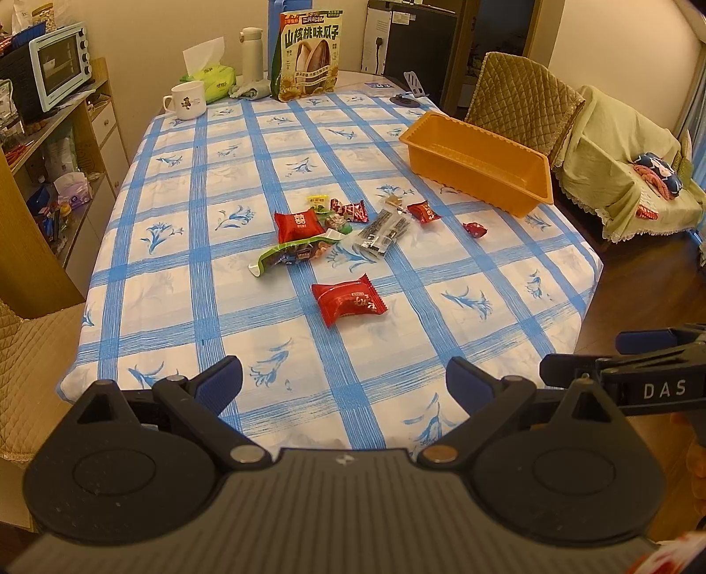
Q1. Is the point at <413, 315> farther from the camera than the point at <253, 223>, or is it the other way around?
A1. the point at <253, 223>

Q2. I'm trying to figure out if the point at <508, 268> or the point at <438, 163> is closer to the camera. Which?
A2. the point at <508, 268>

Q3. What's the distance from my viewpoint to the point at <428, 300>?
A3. 36.8 cm

